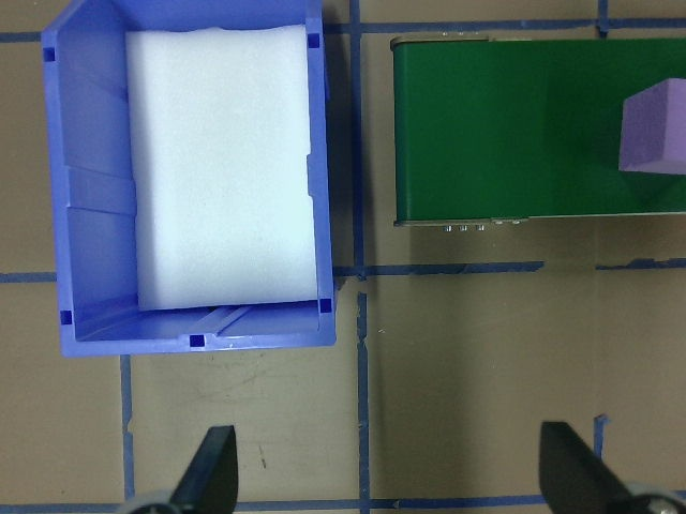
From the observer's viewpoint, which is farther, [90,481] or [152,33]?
[90,481]

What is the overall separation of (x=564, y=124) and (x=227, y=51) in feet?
0.995

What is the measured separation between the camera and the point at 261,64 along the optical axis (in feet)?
1.480

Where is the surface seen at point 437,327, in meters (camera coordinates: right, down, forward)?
(0.090, 0.070, 0.495)

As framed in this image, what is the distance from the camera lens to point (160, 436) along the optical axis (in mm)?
502

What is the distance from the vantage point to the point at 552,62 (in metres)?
0.415

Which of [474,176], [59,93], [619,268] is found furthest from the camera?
[619,268]

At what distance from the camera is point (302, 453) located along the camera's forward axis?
0.501 meters

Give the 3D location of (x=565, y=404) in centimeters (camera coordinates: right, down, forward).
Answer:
(21.9, 14.7, 49.7)

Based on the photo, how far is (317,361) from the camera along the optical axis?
49.7 centimetres

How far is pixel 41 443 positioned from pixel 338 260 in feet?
1.170

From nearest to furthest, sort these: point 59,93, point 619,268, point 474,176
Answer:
point 59,93 < point 474,176 < point 619,268

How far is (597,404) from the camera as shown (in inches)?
19.54

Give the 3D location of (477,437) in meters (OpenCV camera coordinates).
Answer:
(0.131, 0.181, 0.499)

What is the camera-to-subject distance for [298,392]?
499mm

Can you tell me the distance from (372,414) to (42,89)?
18.16 inches

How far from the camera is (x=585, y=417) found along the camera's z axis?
0.497m

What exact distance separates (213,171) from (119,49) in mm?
135

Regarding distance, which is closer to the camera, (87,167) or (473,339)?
(87,167)

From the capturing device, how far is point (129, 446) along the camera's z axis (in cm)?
50.3

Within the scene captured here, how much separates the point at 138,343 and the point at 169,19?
0.289 meters

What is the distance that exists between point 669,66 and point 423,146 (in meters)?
0.217

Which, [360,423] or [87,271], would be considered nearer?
[87,271]
